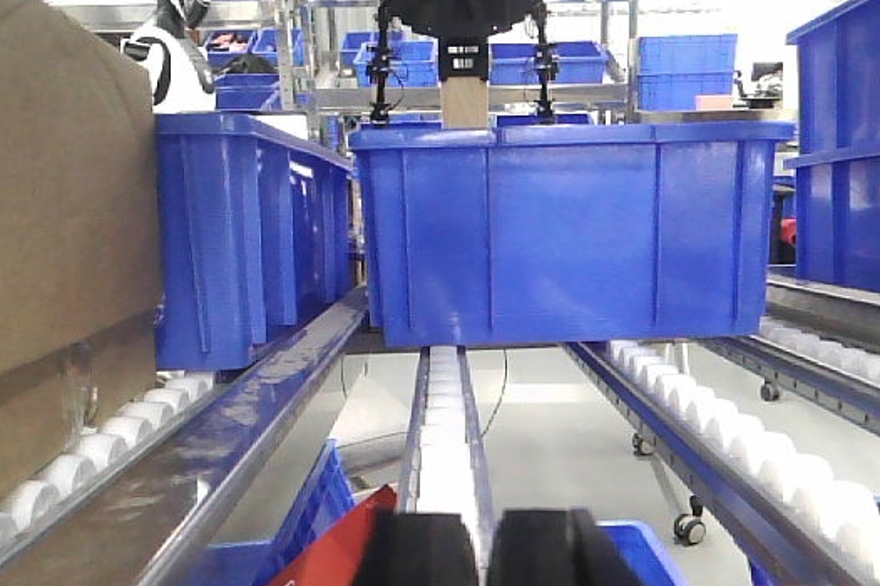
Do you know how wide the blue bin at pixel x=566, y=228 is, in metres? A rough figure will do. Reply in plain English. Width-wise, the blue bin at pixel x=566, y=228 comes in at 0.17 metres.
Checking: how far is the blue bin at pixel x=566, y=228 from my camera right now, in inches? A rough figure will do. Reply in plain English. Measured from the camera, the blue bin at pixel x=566, y=228 is 26 inches away.
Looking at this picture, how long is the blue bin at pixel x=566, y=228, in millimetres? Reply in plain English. In real life, the blue bin at pixel x=566, y=228 is about 330 millimetres long.
